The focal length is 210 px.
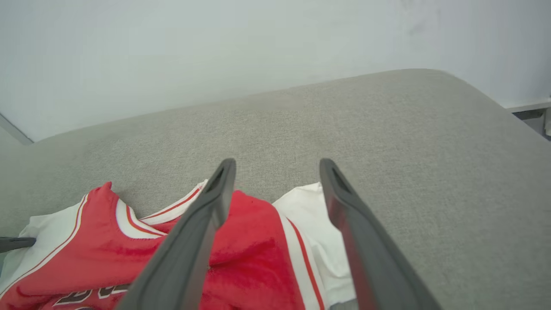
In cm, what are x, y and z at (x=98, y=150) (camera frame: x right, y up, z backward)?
(-34.1, 0.4, -39.6)

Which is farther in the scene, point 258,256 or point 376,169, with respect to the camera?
point 376,169

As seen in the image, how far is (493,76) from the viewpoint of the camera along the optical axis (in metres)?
0.596

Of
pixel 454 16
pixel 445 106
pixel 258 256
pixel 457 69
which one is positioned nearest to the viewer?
pixel 258 256

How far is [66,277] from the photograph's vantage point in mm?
191

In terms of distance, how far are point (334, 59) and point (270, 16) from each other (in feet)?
0.672

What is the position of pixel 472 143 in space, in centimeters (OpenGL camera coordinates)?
(24.0, 1.1, -24.7)

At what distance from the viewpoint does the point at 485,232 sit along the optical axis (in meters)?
0.175

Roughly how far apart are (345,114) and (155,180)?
29.5cm

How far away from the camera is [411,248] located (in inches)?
7.02

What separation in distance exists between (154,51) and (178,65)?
0.068 m

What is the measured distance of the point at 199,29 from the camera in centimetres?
53.3

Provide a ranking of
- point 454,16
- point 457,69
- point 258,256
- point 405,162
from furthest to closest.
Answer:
1. point 457,69
2. point 454,16
3. point 405,162
4. point 258,256

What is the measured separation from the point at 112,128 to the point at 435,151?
0.601 metres

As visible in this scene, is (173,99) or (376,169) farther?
(173,99)

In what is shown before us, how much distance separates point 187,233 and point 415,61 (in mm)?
718

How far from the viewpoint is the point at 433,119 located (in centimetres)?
28.8

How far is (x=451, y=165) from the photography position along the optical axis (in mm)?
228

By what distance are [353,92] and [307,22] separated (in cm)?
26.8

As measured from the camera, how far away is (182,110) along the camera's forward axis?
469 millimetres

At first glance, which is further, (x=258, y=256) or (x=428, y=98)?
(x=428, y=98)

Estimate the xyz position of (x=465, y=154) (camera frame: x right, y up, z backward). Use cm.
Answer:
(22.1, -0.3, -23.6)

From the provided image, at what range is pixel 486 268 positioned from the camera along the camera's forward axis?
15.6cm
